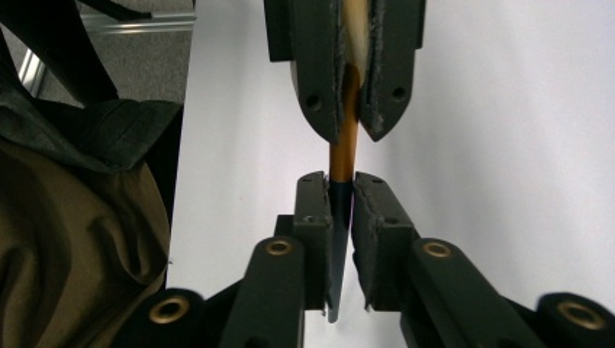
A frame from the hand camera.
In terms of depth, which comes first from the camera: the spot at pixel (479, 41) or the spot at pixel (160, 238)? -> Of the spot at pixel (479, 41) and the spot at pixel (160, 238), the shallower in depth is the spot at pixel (479, 41).
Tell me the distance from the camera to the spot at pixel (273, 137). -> The depth at the spot at pixel (273, 137) is 21.8 cm.
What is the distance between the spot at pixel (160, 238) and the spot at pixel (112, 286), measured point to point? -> The spot at pixel (160, 238) and the spot at pixel (112, 286) are 5.2 cm apart.
